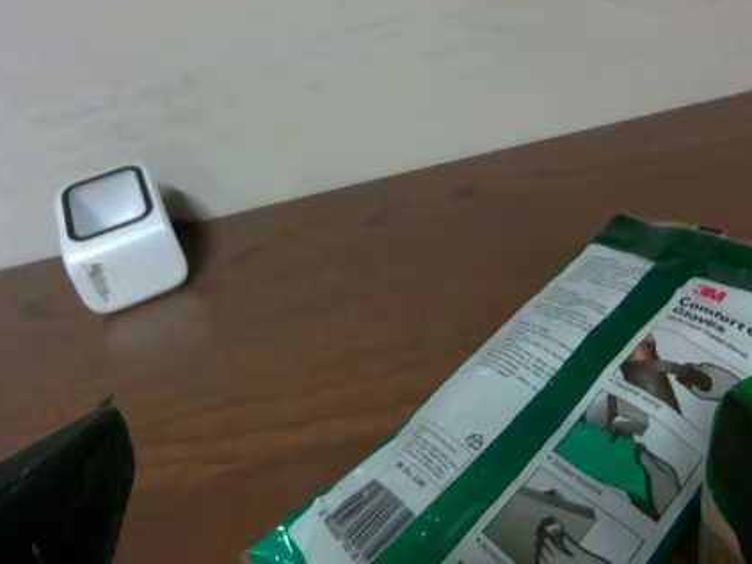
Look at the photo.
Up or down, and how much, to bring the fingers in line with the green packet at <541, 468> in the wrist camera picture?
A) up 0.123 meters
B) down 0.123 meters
B
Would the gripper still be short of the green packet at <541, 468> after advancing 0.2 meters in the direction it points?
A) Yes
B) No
B
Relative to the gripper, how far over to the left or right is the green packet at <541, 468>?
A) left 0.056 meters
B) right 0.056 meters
B
